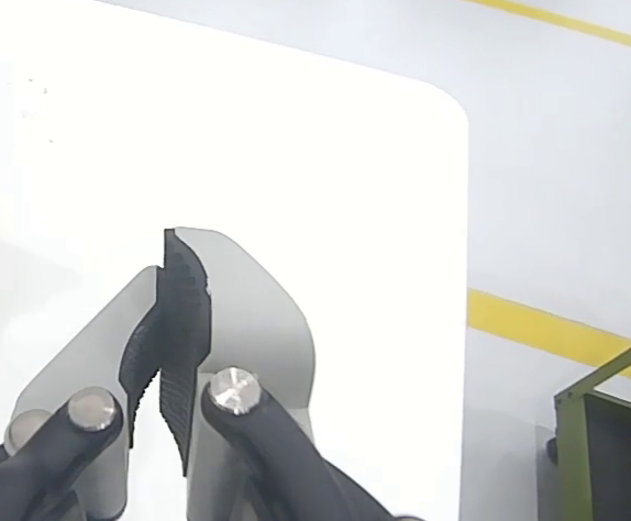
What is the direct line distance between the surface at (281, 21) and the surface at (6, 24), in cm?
about 145.8 cm
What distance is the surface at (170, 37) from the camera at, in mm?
about 494 mm
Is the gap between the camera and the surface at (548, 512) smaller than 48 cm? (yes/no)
no
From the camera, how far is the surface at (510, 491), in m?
about 1.014 m
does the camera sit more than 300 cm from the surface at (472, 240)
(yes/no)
no
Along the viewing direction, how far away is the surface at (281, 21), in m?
about 1.784 m
